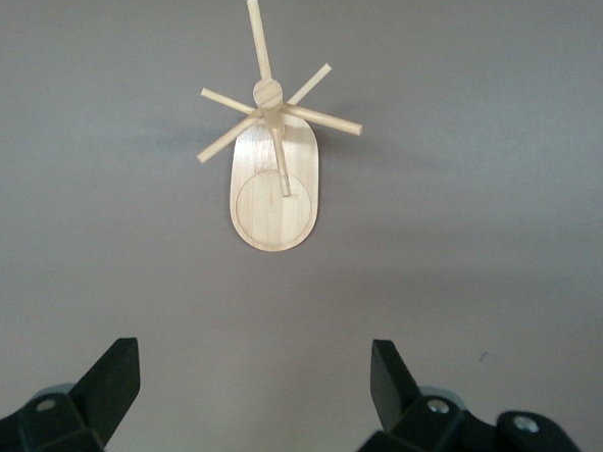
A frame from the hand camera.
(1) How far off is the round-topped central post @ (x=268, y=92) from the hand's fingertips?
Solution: 0.231 m
